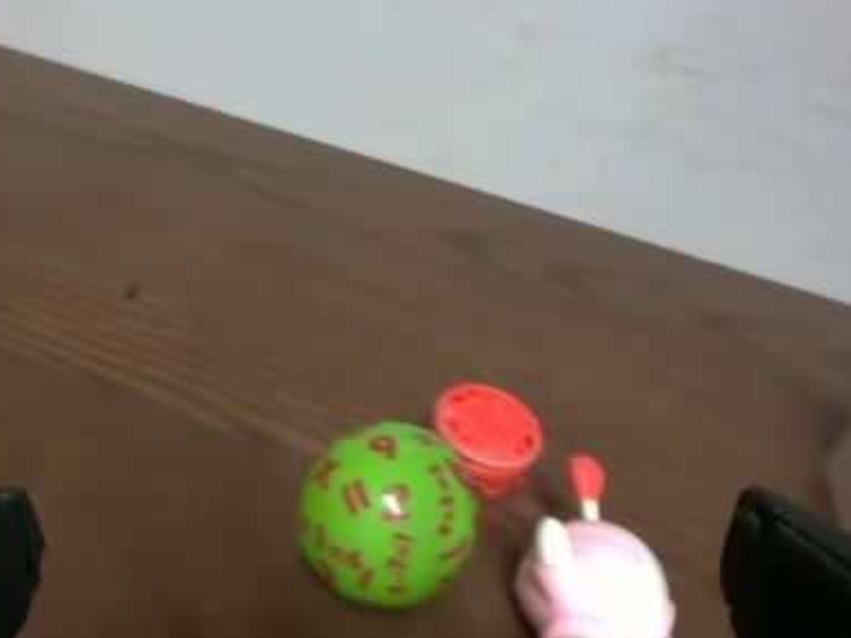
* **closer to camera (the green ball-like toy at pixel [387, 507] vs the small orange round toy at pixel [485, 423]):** The green ball-like toy
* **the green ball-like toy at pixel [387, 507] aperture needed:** 0.059 metres
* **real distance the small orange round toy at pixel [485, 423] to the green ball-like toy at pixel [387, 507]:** 0.112 metres
